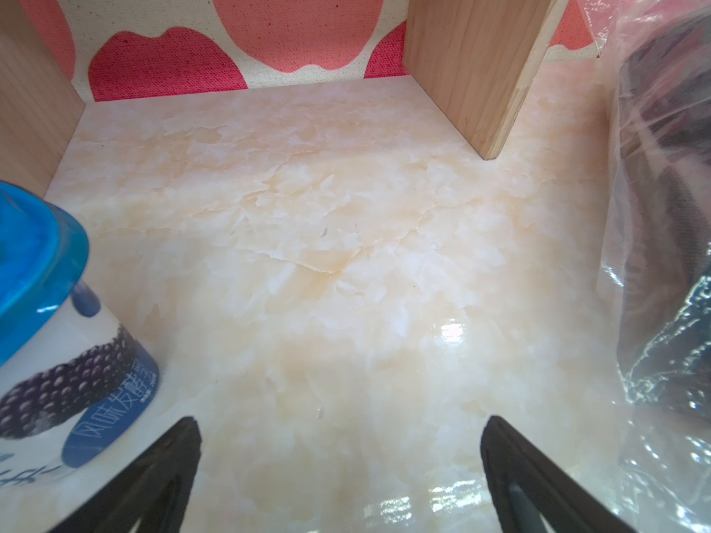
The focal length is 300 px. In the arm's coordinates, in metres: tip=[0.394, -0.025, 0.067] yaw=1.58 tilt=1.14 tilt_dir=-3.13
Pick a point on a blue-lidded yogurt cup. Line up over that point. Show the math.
Blue-lidded yogurt cup: at (14, 323)
Spot straight below the gripper: (346, 457)
Gap right in the picture ≈ -0.090 m
Gap up in the picture ≈ 0.020 m
Picture right, in the arm's axes = (cos(yaw), sin(yaw)) = (cos(1.58), sin(1.58)) = (-0.009, 1.000)
Picture up, in the arm's axes = (-sin(yaw), cos(yaw)) = (-1.000, -0.009)
Move = gap right × picture right + gap up × picture up = -0.090 × (-0.009, 1.000) + 0.020 × (-1.000, -0.009) = (-0.019, -0.090) m
Goal = tip + move = (0.394, -0.025) + (-0.019, -0.090) = (0.375, -0.115) m
Length of the move = √((-0.019)² + (-0.090)²) = 0.092 m
Lined up before moving (within 0.02 m)? 0.092 ≥ 0.02, so no
